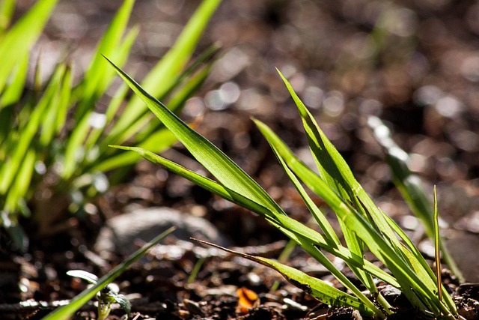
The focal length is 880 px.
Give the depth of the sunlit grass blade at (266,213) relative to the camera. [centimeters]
24.8 cm
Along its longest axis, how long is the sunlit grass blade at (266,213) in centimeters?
9.0 cm
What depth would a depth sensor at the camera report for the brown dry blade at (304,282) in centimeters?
25.6 cm
